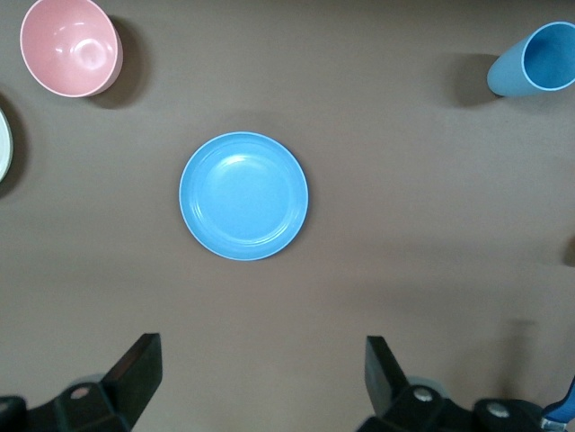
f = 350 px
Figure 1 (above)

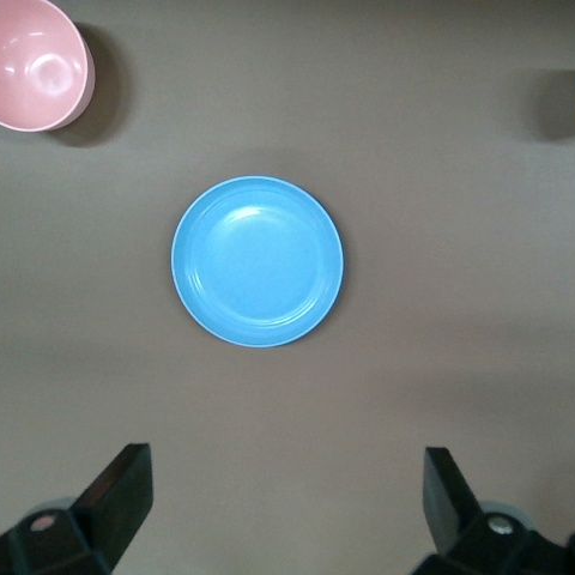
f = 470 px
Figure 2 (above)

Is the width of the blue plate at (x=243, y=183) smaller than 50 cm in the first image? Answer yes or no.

Yes.

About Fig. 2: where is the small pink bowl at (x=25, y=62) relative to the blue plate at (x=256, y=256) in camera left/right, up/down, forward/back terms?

25.8 cm to the left, 21.8 cm up, 3.4 cm back.

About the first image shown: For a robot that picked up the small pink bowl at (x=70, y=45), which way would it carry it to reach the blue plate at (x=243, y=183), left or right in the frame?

Right.

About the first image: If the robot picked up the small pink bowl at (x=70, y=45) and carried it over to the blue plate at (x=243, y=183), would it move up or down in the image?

Down.

